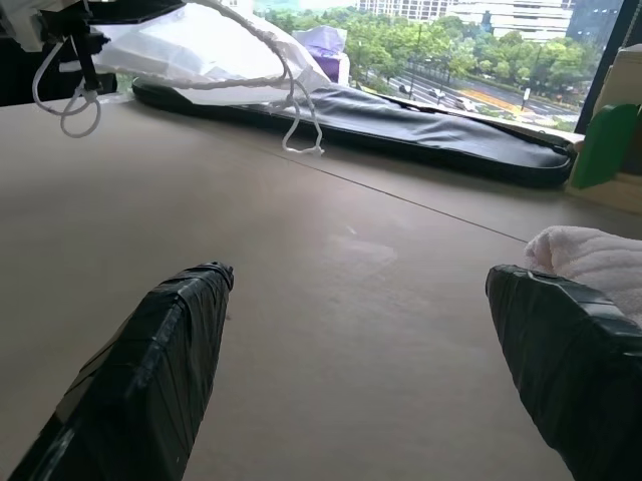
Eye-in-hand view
| point (546, 430) distance from lens | 7.5 cm |
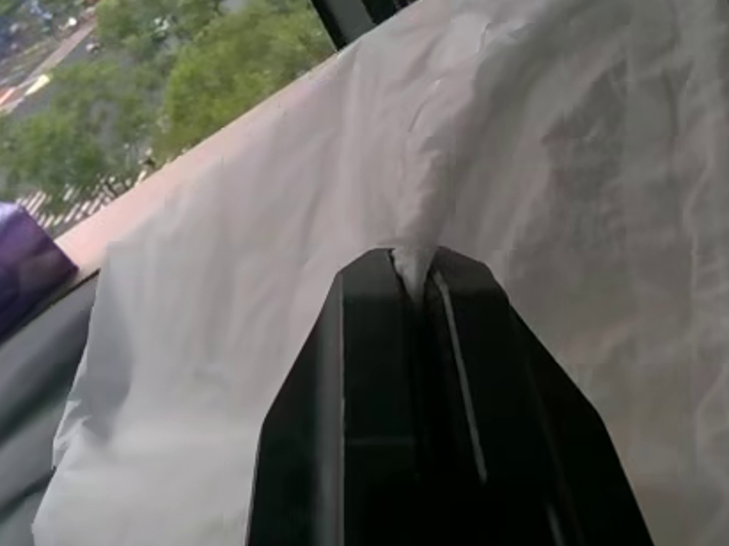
| point (531, 286) distance from lens | 11.0 cm |
